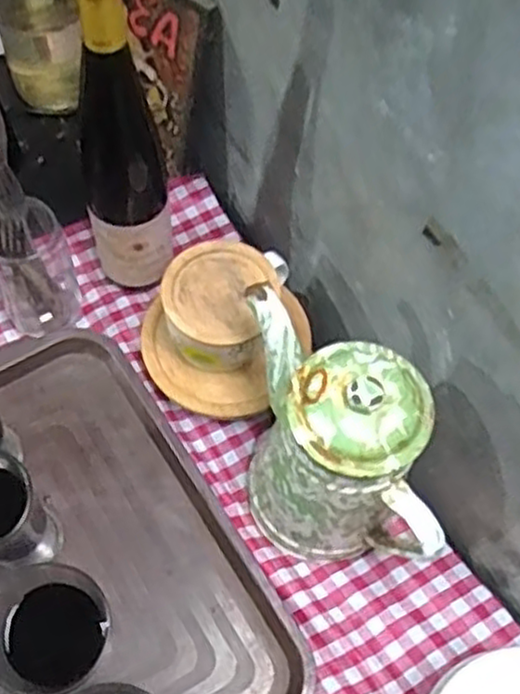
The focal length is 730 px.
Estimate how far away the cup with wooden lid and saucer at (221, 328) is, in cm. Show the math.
Edge pixels: (226, 240), (226, 421)
Real span ~ 16.3 cm
Span in the image = 421 - 240 = 181 px
Distance = focal length * real span / span in the image = 730 * 16.3 / 181 = 65.7 cm
